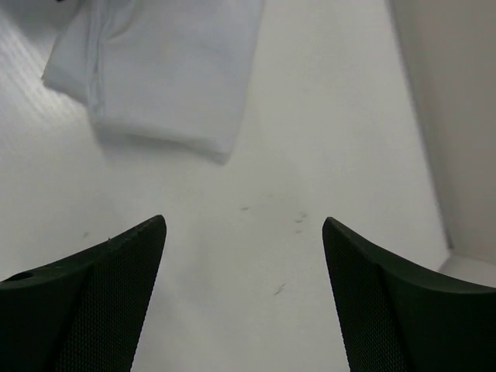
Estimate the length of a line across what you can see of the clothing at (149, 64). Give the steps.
Physical span ≈ 17.3 cm
Opposite edges: (53, 46), (248, 83)
Apparent span = √((248 - 53)² + (83 - 46)²) = 198 px
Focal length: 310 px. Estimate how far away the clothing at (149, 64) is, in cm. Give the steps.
Depth = focal length × physical span / apparent span = 310 × 17.3 / 198 = 27.1 cm
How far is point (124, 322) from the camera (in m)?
0.103
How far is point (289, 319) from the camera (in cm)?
38.7
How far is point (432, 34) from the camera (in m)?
0.451
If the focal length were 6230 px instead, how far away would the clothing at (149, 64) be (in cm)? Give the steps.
Depth = focal length × physical span / apparent span = 6230 × 17.3 / 198 = 544.3 cm
